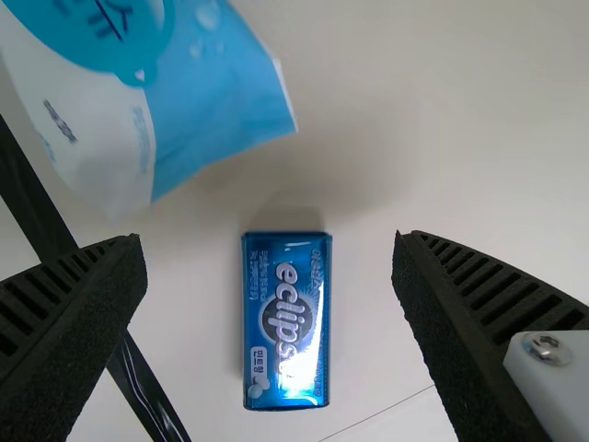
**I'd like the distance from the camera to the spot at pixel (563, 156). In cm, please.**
I'd estimate 18.5 centimeters.

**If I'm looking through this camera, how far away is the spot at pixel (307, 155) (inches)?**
That's 6.9 inches.

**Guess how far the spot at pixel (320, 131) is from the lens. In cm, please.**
Roughly 17.3 centimeters.

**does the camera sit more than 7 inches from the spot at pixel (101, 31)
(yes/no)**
no

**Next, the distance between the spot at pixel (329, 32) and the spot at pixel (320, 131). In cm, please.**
Close to 4.6 centimeters.

